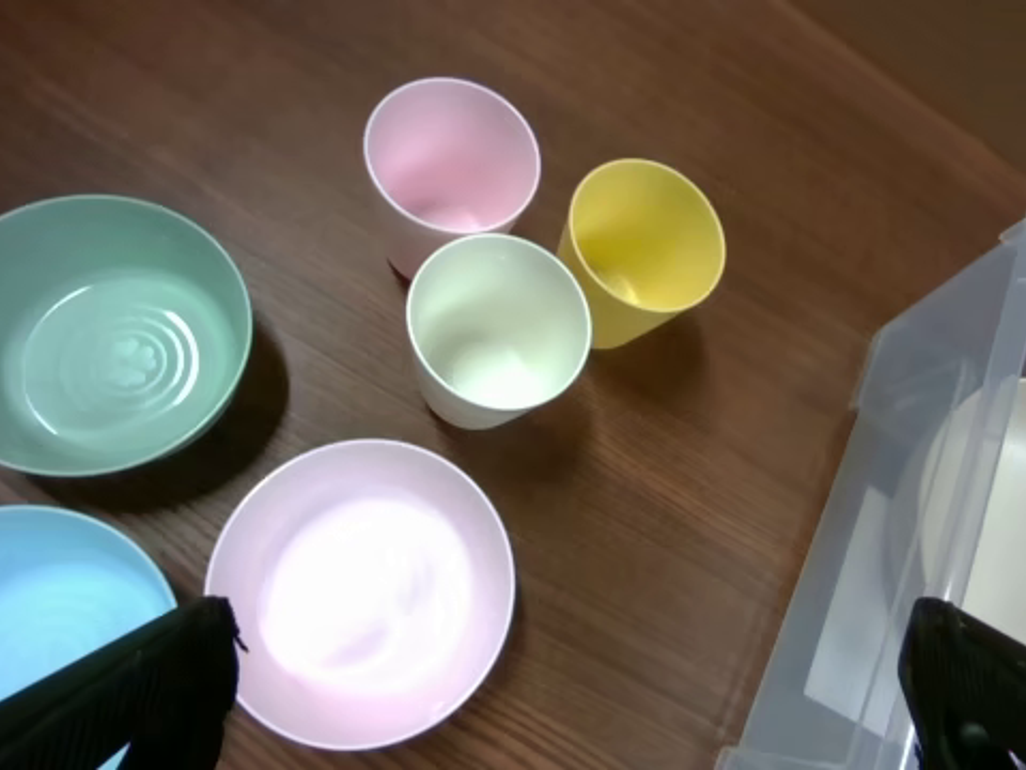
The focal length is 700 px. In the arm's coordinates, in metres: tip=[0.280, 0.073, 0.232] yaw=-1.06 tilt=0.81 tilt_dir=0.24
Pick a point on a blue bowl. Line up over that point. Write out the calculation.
Blue bowl: at (24, 584)
Where the gripper would land: (430, 617)
Gap right in the picture: about -0.164 m
Gap up in the picture: about 0.010 m
Picture right, in the arm's axes = (cos(yaw), sin(yaw)) = (cos(-1.06), sin(-1.06)) = (0.489, -0.872)
Picture up, in the arm's axes = (-sin(yaw), cos(yaw)) = (0.872, 0.489)
Move = gap right * picture right + gap up * picture up = -0.164 * (0.489, -0.872) + 0.010 * (0.872, 0.489) = (-0.071, 0.148) m
New position = tip + move = (0.280, 0.073) + (-0.071, 0.148) = (0.209, 0.221) m
Length of the move = sqrt((-0.071)^2 + 0.148^2) = 0.164 m
Lined up already (within 0.02 m)? 0.164 >= 0.02, so no
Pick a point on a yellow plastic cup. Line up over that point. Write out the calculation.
Yellow plastic cup: at (642, 247)
Where the gripper would land: (430, 617)
Gap right in the picture: about 0.097 m
Gap up in the picture: about 0.190 m
Picture right, in the arm's axes = (cos(yaw), sin(yaw)) = (cos(-1.06), sin(-1.06)) = (0.489, -0.872)
Picture up, in the arm's axes = (-sin(yaw), cos(yaw)) = (0.872, 0.489)
Move = gap right * picture right + gap up * picture up = 0.097 * (0.489, -0.872) + 0.190 * (0.872, 0.489) = (0.213, 0.008) m
New position = tip + move = (0.280, 0.073) + (0.213, 0.008) = (0.493, 0.081) m
Length of the move = sqrt(0.213^2 + 0.008^2) = 0.213 m
Lined up already (within 0.02 m)? 0.213 >= 0.02, so no
